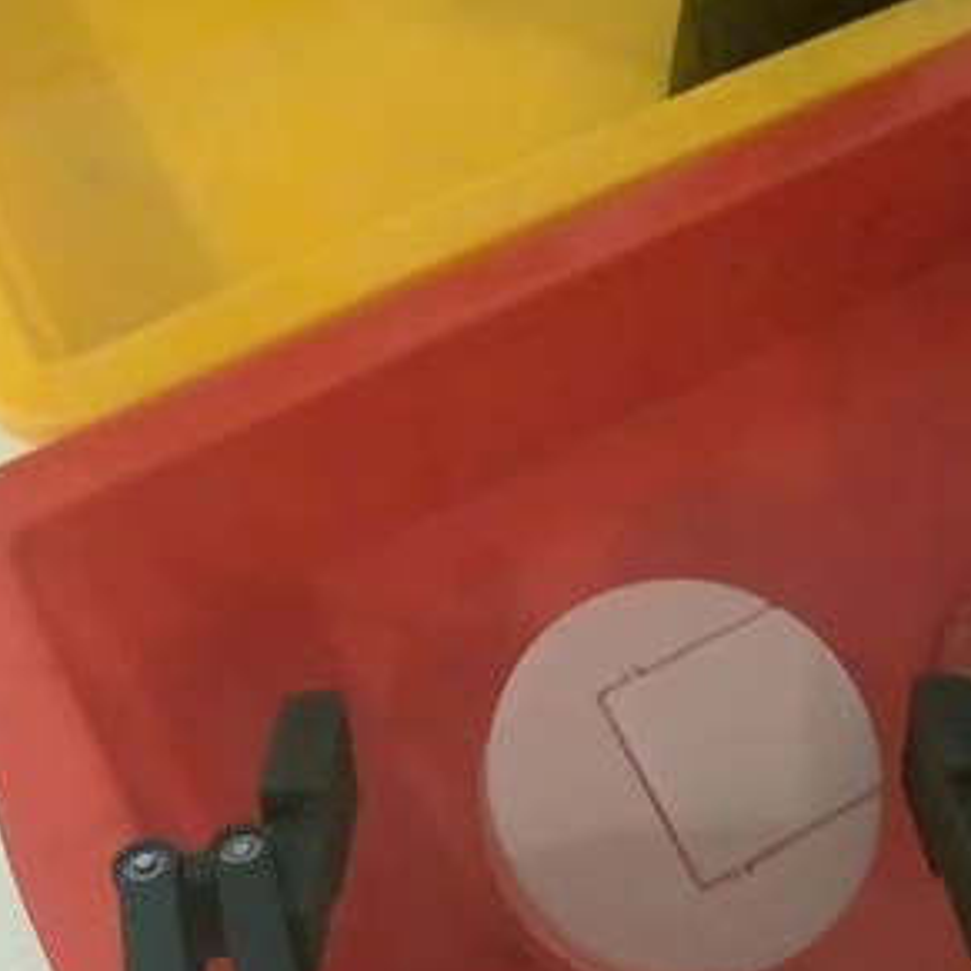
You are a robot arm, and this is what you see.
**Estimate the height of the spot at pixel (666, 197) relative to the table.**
60 mm

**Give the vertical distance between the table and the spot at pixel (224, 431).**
65 mm

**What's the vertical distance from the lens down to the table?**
243 mm

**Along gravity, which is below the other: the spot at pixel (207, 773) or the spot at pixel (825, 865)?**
the spot at pixel (207, 773)

